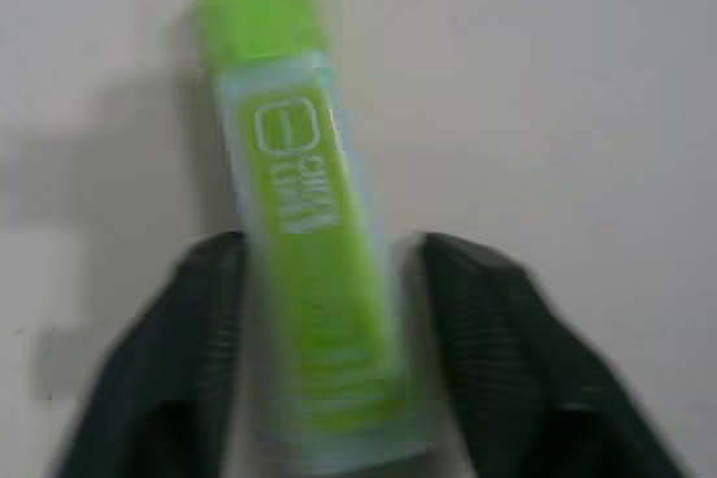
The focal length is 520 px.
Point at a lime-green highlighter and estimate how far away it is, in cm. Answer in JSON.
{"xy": [348, 402], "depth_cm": 8.6}
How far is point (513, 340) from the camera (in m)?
0.067
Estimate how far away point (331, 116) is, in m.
0.096
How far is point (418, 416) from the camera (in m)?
0.087
